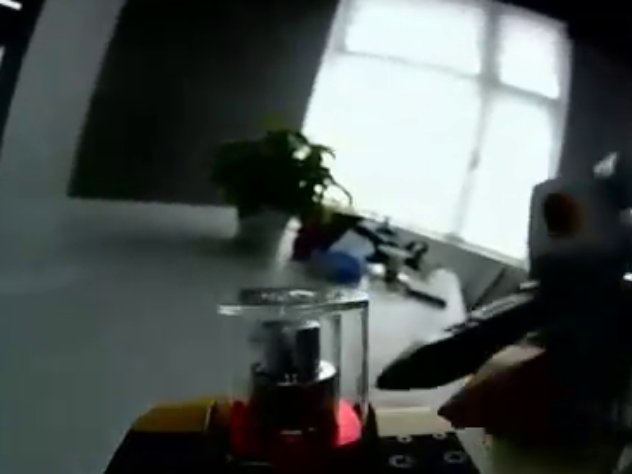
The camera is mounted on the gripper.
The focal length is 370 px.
Please report the distance between the lens and the potted plant at (279, 174).
=> 94.4 cm
Which is closer to where the photo was taken from, point (85, 169) or point (290, 316)?
=> Point (290, 316)
For this image, determine the depth of the bottle at (293, 399).
=> 8.1 cm
